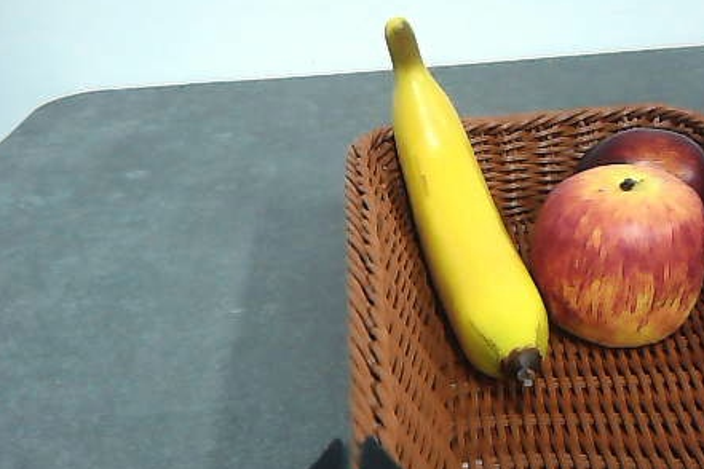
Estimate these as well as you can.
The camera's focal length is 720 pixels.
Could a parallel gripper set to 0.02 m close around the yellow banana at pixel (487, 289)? no
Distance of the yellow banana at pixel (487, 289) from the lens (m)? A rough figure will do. 0.28
